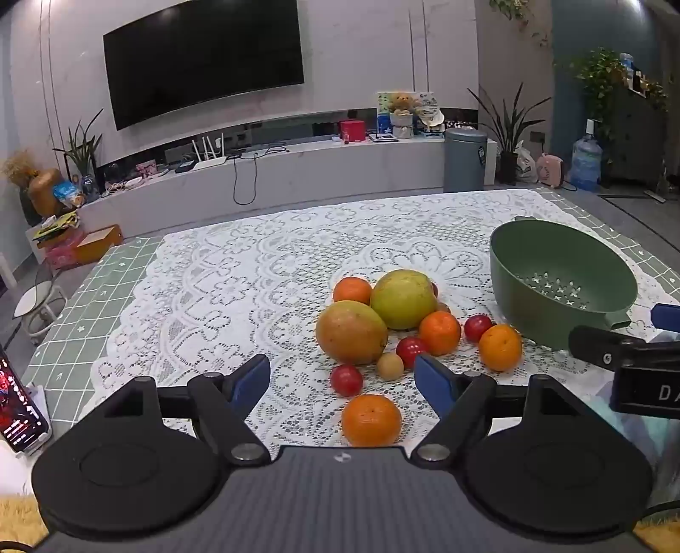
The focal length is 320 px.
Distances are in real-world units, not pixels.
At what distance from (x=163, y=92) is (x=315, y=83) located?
3.056 ft

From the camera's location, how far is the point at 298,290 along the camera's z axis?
42.5 centimetres

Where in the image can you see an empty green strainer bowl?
[560, 277]

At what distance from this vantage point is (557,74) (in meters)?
1.659

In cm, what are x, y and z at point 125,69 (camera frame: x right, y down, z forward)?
(-131.7, -130.8, 125.1)

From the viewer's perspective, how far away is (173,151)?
1730 millimetres

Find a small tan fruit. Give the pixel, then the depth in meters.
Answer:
(389, 365), 0.286 meters

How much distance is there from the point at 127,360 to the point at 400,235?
0.460 m

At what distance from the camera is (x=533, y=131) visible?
6.488 ft

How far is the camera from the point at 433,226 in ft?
1.809

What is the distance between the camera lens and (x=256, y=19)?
1.283 m

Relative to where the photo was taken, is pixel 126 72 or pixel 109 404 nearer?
pixel 109 404

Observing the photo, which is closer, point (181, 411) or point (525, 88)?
point (181, 411)

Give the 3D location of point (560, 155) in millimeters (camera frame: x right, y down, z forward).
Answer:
(1880, -1104, 2078)

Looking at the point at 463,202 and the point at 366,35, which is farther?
the point at 366,35

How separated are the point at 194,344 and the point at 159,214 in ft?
5.614

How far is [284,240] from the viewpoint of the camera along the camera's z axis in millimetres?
546

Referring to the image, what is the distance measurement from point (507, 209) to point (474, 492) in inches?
26.77

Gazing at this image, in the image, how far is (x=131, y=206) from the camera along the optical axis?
1.622 metres

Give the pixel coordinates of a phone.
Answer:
[18, 408]
